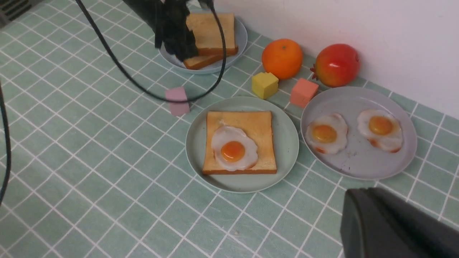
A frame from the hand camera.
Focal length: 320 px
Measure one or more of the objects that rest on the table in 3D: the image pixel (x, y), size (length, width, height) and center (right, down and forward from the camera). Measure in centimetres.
1. gray plate: [359, 159]; [18.1, 17.4, 1.6]; [21.8, 0.3, 55.1] cm
2. orange block: [304, 90]; [3.8, 3.8, 3.5]; [13.5, -6.1, 58.8] cm
3. yellow block: [265, 85]; [3.8, 3.8, 3.5]; [6.5, -7.9, 60.3] cm
4. orange fruit: [283, 58]; [7.2, 5.8, 5.8]; [9.9, -12.4, 61.9] cm

